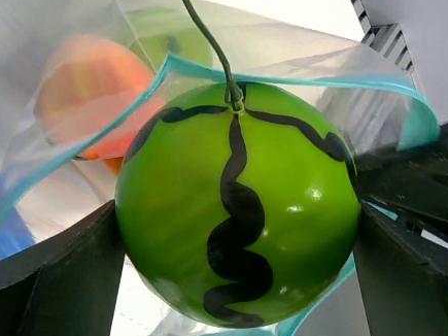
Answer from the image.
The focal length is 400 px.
Point to a toy watermelon, then give the depth in inches. Answer "absent" if you can't see it. (238,215), 4.3 in
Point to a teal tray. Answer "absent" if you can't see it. absent
